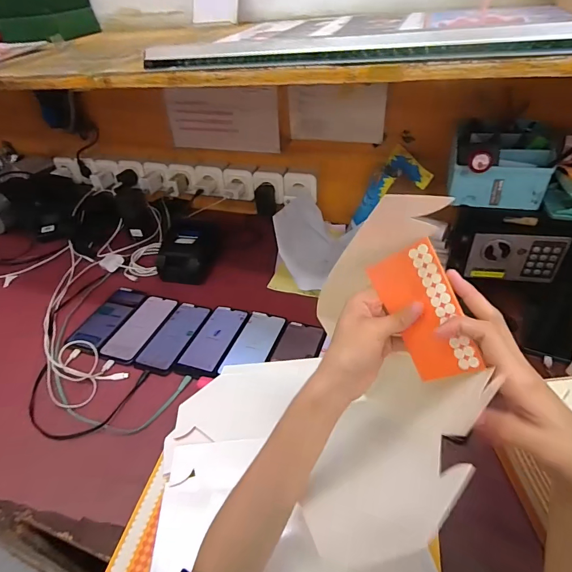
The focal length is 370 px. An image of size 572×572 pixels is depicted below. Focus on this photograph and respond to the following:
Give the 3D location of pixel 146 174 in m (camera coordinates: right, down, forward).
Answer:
(-0.377, -0.303, 1.005)

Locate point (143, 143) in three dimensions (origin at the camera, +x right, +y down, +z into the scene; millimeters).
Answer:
(-433, -433, 1128)

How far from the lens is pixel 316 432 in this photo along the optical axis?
32.0cm

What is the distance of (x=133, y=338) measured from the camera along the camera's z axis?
695mm

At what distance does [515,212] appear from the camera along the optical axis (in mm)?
638

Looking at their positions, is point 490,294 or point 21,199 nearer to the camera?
point 490,294

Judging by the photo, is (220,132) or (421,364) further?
(220,132)

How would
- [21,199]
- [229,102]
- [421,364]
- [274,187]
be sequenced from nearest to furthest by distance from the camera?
[421,364] → [229,102] → [274,187] → [21,199]

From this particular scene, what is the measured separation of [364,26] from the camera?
23.16 inches

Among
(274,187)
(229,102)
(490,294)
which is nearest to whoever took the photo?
(490,294)

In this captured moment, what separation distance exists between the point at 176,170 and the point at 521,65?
0.825m

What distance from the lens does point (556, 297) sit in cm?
71.1

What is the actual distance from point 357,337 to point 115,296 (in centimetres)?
67.0

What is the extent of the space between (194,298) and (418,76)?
0.570 metres

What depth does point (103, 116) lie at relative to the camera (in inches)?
40.79

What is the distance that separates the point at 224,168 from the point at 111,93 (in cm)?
38.1

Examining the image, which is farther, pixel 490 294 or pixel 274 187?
pixel 274 187

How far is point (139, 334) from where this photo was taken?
0.701 meters

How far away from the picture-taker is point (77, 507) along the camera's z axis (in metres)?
0.643

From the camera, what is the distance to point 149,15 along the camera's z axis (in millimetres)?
815

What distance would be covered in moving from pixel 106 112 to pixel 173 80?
0.705 m

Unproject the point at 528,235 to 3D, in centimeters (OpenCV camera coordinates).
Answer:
(41.5, -8.6, 63.6)

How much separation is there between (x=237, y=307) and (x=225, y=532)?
462mm
